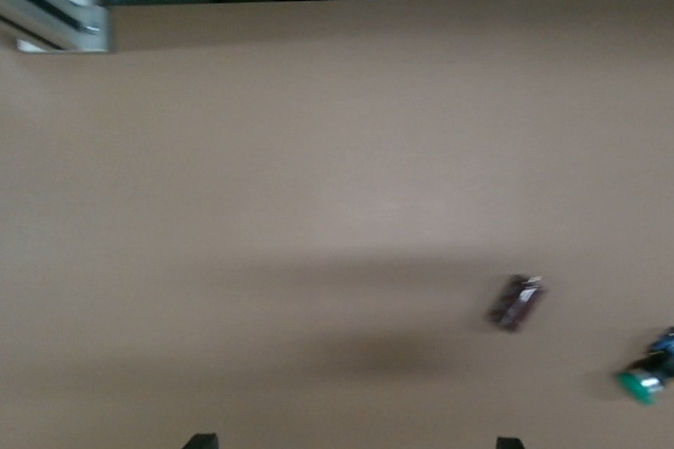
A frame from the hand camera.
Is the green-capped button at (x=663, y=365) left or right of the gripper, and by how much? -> right: 26.7 cm
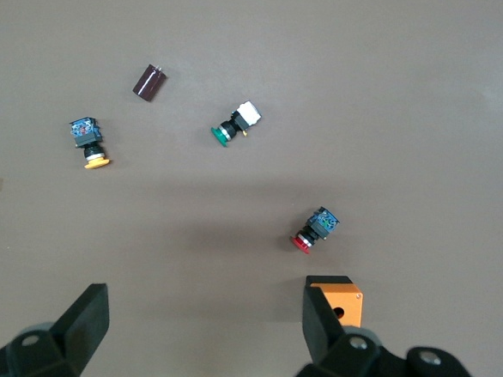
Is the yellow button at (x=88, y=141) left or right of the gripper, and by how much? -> left: 20.9 cm
